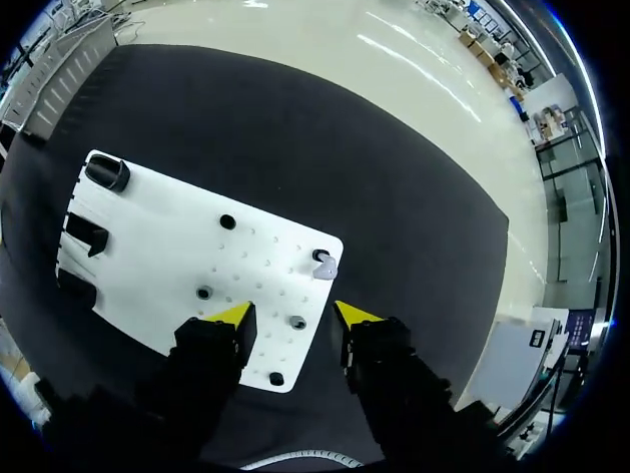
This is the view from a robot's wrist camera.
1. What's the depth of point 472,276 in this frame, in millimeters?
252
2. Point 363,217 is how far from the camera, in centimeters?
20.3
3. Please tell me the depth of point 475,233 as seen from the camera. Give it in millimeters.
260
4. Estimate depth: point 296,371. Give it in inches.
6.7
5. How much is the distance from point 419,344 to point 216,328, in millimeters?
240
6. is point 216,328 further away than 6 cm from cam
yes
